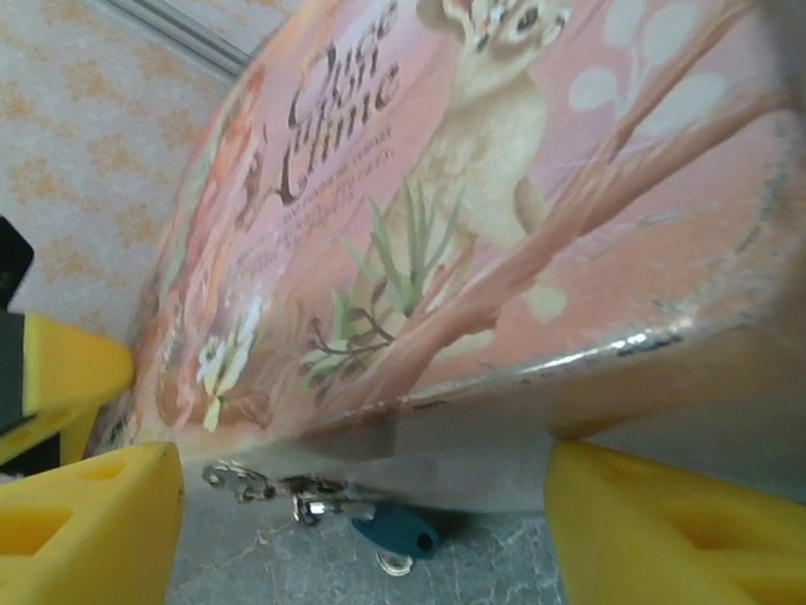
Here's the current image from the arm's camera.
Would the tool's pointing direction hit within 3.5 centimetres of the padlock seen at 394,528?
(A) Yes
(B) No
(B) No
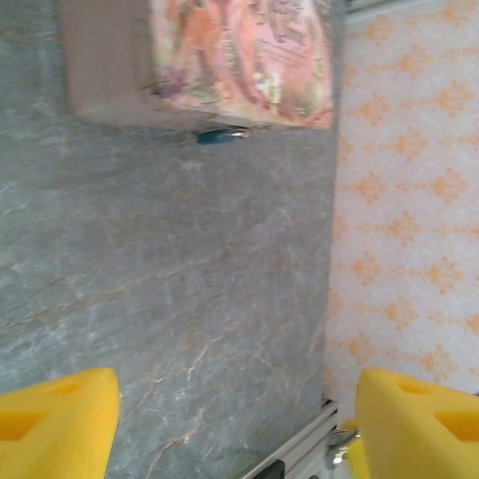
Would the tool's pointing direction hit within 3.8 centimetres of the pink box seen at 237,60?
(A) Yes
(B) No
(B) No
